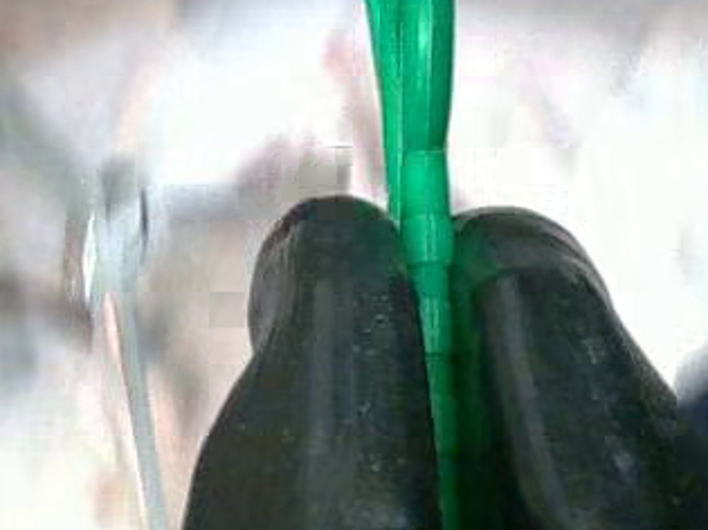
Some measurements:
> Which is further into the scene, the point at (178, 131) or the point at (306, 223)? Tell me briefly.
The point at (178, 131) is the farther one.
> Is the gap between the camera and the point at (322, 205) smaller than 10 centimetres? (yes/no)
Yes.
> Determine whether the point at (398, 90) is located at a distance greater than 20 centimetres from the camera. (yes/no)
No.
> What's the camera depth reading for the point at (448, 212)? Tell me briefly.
Maybe 9.1 centimetres.
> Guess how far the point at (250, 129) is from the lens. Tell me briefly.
Looks like 91.9 centimetres.
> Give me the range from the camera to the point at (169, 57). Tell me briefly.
About 98.9 centimetres from the camera.
